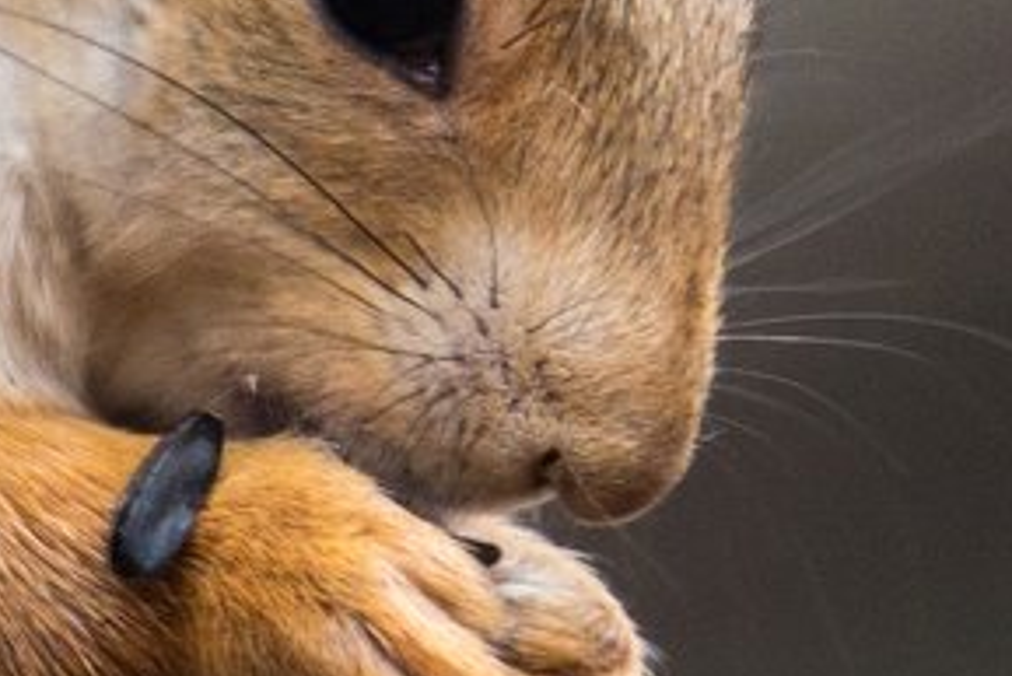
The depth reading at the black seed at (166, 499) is 317 mm.
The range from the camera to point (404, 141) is 327 mm.
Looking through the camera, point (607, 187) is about 330 mm away.
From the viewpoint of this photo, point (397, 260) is 326 mm away.
